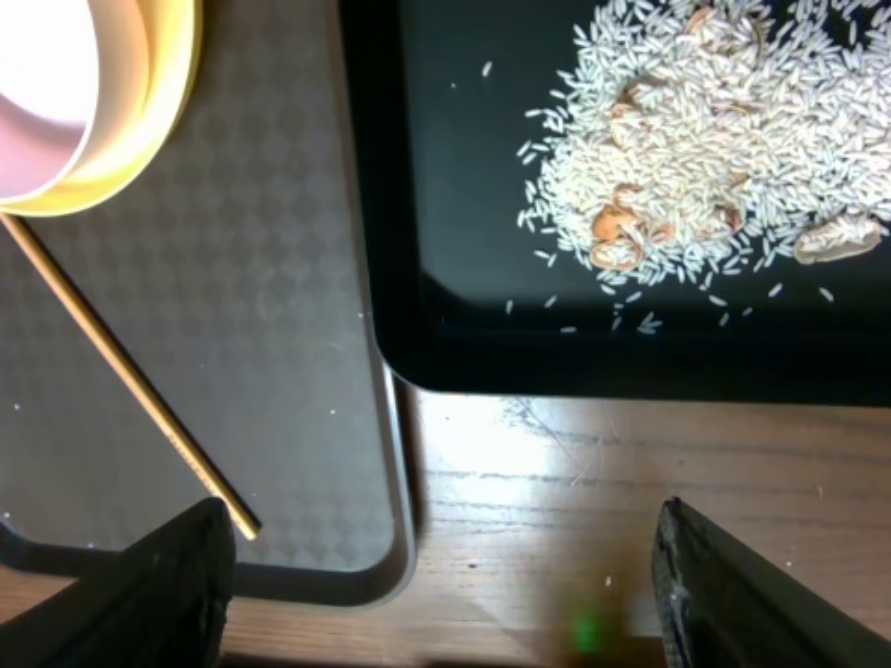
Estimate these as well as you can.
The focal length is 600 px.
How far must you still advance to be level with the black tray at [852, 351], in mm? Something like 135 mm.
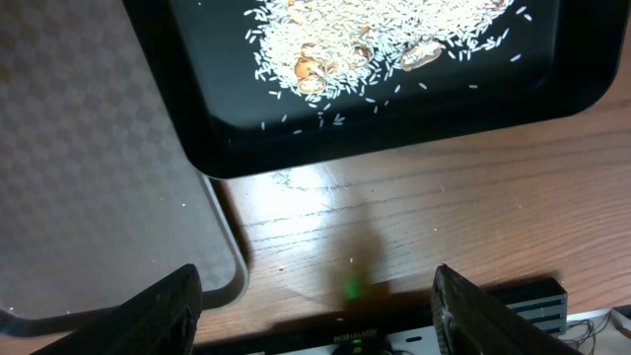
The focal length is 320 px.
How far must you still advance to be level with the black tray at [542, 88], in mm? Something like 162 mm.
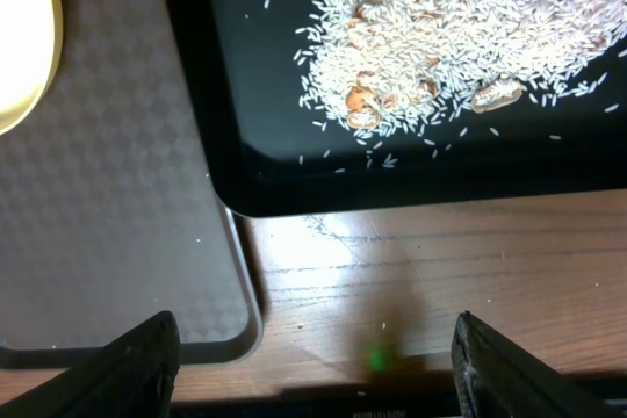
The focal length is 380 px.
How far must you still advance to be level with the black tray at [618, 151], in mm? Something like 148 mm.
